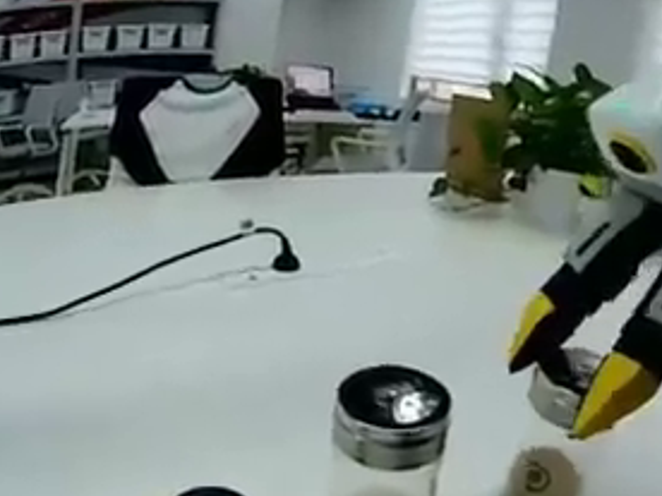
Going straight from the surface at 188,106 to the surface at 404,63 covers 340.7 cm.
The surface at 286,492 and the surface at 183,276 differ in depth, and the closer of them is the surface at 286,492.
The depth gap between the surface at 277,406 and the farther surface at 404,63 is 386.5 cm.
